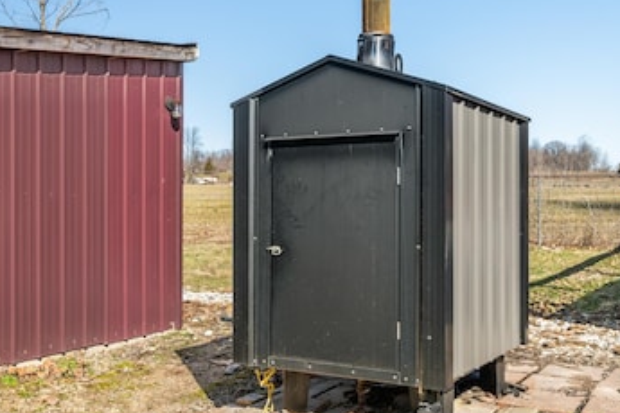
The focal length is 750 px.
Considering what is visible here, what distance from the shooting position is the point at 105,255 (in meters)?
6.63

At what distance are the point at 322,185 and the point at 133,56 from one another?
3.43 meters

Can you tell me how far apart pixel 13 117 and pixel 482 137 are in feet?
12.2

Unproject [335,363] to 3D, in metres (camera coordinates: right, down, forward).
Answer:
(0.13, 0.82, 3.98)

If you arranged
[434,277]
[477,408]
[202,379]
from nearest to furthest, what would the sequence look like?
[434,277]
[477,408]
[202,379]

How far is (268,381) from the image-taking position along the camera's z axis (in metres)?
4.37

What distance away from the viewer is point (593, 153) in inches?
2135

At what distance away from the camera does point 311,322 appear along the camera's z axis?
4053 millimetres

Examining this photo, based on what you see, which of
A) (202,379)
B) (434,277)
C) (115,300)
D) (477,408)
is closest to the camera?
(434,277)

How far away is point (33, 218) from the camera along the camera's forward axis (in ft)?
20.0

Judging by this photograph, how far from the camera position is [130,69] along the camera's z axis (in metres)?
6.80

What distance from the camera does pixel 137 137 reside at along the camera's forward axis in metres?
6.91

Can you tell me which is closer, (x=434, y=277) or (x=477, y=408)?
(x=434, y=277)

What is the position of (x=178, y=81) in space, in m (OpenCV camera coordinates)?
(-1.28, -1.22, 7.27)

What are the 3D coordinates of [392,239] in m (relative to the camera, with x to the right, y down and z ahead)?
(0.42, 0.17, 3.84)

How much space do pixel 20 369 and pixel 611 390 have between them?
4.28 m

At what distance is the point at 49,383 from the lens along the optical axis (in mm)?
5552

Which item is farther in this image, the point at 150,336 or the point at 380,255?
the point at 150,336

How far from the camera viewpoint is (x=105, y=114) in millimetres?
6633

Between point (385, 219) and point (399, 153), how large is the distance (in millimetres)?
348

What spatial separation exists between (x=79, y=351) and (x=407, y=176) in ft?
12.6

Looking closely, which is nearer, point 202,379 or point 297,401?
point 297,401

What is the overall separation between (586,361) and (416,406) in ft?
8.71
